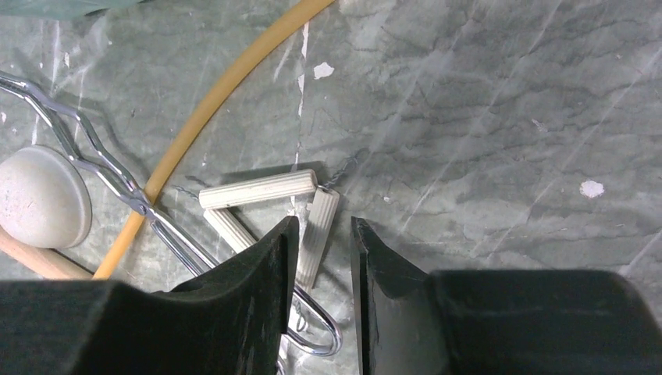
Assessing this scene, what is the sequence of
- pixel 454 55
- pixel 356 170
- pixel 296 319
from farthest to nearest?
pixel 296 319 → pixel 356 170 → pixel 454 55

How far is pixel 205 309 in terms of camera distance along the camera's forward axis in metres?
0.048

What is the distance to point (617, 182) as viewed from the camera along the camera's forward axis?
0.120 metres

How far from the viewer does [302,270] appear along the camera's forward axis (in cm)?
16.6

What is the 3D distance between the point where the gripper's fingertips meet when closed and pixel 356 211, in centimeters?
1.6

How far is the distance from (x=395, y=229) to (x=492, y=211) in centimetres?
4.0

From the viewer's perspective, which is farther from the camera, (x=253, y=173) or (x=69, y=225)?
(x=69, y=225)

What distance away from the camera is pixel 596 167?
0.397 ft

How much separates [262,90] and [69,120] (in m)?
0.124

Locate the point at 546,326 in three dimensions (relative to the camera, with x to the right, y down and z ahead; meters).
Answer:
(0.019, 0.013, 0.031)

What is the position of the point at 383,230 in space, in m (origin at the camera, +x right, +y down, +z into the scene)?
(0.021, 0.020, 0.150)

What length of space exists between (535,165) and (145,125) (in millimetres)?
182

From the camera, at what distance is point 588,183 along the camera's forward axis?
12.3 cm

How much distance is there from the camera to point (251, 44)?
0.483ft

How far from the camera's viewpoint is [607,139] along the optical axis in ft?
0.388

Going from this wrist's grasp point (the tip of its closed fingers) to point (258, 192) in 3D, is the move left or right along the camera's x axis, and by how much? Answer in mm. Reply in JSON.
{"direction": "left", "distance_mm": 29}

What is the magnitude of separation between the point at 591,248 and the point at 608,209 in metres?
0.016

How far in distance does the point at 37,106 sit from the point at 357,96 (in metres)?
0.189

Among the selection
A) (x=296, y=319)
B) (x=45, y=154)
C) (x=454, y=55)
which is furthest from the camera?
(x=45, y=154)

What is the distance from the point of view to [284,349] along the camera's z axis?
7.15 inches

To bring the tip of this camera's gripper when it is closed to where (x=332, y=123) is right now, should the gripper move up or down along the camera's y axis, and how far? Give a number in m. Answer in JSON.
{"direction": "up", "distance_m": 0.046}

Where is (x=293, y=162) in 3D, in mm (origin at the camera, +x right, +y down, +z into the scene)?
(-20, -11, 156)

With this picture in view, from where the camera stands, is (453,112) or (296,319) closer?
(453,112)

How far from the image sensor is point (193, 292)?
0.228 feet

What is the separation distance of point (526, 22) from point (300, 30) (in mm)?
85

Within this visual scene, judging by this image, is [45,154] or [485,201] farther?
[45,154]

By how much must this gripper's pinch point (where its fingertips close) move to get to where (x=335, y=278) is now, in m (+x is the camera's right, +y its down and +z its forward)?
(0.005, 0.026, 0.013)
